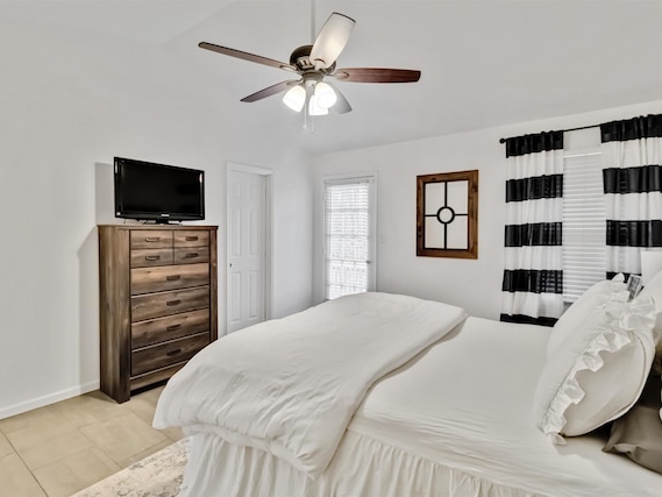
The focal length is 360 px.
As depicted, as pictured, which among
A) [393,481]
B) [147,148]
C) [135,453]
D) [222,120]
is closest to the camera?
[393,481]

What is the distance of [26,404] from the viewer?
110 inches

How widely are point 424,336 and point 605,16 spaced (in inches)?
93.9

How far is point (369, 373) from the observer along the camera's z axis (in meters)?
1.53

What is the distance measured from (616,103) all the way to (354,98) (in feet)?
7.64

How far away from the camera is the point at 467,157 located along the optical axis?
3.88 meters

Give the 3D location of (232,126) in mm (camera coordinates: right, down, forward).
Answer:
(-1123, -1393, 4159)

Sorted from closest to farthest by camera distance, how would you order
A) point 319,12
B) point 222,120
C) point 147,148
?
point 319,12, point 147,148, point 222,120

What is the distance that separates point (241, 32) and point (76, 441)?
3261 millimetres

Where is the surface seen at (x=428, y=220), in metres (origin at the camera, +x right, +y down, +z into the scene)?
(1.14, -0.32, 4.18)

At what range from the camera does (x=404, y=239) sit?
14.3 feet

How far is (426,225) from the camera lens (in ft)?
13.8

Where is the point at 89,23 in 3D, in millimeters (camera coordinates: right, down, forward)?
(-1859, -1728, 2841)

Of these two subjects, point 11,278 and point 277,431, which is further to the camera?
point 11,278

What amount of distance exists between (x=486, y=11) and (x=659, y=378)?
7.94ft

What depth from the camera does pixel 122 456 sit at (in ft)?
7.24

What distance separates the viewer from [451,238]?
13.2 feet

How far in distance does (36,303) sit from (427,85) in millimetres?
3733

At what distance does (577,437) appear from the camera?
1108 mm

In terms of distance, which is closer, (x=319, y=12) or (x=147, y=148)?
(x=319, y=12)

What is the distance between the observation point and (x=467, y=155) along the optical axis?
3.88m

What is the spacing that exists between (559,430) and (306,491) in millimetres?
907

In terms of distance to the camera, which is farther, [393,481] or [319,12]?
[319,12]
